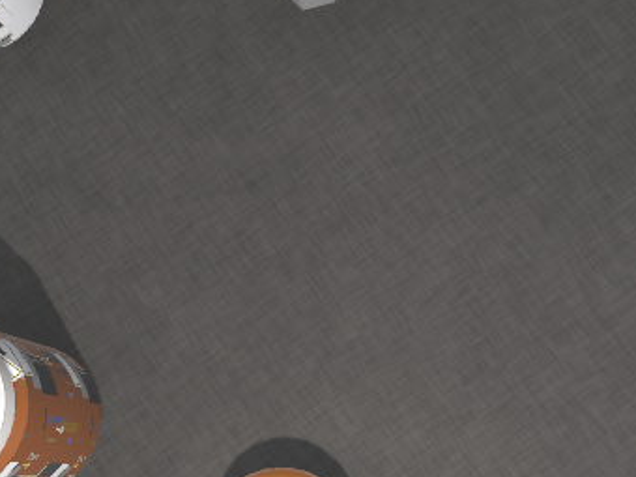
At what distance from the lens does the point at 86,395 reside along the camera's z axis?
58.0 centimetres

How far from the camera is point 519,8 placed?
0.617m

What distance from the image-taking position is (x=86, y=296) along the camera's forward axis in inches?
24.27

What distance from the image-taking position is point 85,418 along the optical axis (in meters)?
0.571
